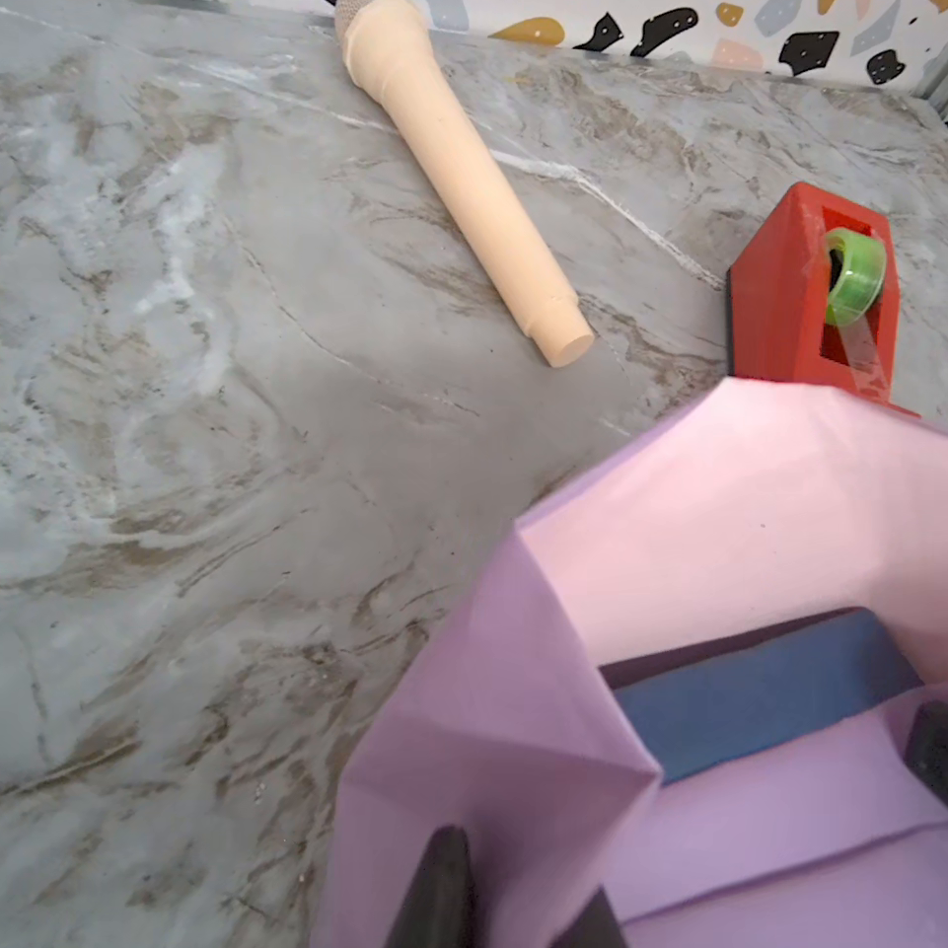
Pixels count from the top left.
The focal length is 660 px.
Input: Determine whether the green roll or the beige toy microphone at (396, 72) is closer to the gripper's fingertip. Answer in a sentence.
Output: My pick is the green roll.
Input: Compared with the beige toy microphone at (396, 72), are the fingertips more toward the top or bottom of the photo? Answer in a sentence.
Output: The fingertips are nearer the bottom of the photo than the beige toy microphone at (396, 72).
